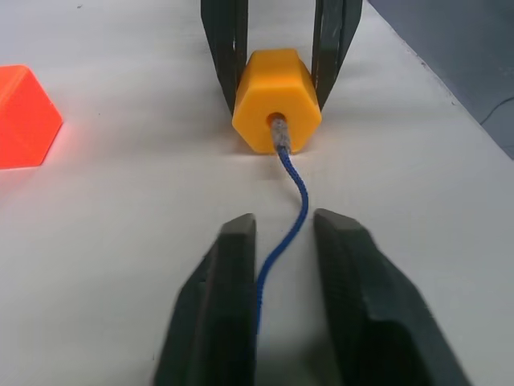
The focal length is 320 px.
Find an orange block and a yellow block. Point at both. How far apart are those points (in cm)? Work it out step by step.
Orange block: at (24, 117), depth ≈ 12.0 cm
Yellow block: at (277, 112), depth ≈ 10.8 cm
Gap across the image ≈ 9.6 cm
Depth gap = 12.0 - 10.8 = 1.2 cm
Distance = √(gap across the image² + depth gap²) = √(9.6² + 1.2²) = 9.7 cm
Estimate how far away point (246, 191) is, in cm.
11.4
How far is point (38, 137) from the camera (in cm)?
12.8
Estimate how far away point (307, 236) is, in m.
0.10
